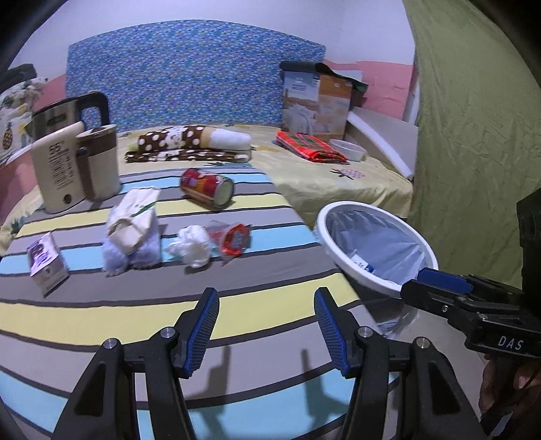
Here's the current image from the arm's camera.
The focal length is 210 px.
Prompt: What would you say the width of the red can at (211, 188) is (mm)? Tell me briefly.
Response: Measured across, the red can at (211, 188) comes to 47 mm.

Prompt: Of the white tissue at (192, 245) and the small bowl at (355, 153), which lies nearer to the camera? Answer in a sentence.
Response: Depth-wise, of the white tissue at (192, 245) and the small bowl at (355, 153), the nearer is the white tissue.

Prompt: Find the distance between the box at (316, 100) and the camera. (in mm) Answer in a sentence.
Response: From the lens, the box at (316, 100) is about 1013 mm away.

